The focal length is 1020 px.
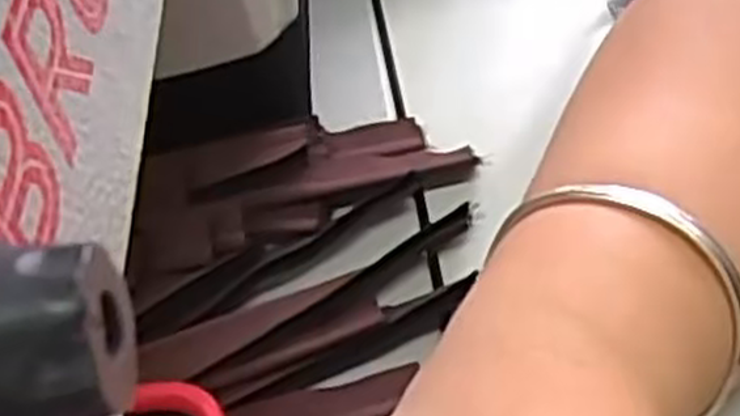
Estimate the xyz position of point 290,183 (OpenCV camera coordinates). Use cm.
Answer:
(-2.6, -0.9, 34.5)

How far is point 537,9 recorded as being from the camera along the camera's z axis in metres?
0.411

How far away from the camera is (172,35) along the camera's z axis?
317 mm

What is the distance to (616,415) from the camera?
0.686 ft

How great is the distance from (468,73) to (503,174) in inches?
2.29

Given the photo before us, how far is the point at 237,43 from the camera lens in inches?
12.90

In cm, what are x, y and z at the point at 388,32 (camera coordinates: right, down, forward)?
(0.7, -7.1, 40.5)

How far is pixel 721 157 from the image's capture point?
0.855 ft

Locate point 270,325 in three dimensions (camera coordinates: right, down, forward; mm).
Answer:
(-29, 35, 315)

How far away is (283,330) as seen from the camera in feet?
1.031

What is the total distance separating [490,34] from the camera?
0.400 m

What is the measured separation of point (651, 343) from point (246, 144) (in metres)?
0.171

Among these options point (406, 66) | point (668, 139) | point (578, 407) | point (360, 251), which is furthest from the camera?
point (406, 66)

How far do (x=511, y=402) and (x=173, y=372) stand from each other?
127mm

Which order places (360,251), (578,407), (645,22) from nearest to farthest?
1. (578,407)
2. (645,22)
3. (360,251)

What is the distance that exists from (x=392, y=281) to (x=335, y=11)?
0.484ft

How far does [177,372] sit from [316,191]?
2.96 inches

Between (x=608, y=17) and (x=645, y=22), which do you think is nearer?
(x=645, y=22)

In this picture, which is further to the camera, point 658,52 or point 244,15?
point 244,15

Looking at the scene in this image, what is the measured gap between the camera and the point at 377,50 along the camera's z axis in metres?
0.399

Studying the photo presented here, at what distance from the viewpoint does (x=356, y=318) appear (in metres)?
0.313

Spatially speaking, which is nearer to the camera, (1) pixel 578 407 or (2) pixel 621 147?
(1) pixel 578 407

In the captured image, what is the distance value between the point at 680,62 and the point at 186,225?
16.2 cm
